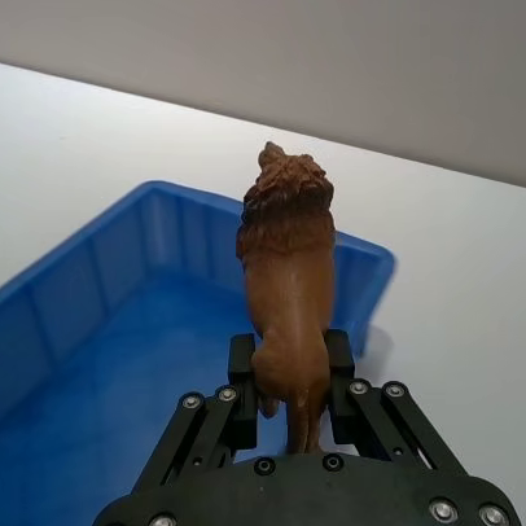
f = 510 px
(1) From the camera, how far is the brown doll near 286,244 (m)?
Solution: The depth is 0.163 m.
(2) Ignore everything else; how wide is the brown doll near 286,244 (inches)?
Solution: Around 1.1 in, I'd say.
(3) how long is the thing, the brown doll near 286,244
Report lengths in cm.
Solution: Approximately 7.9 cm.
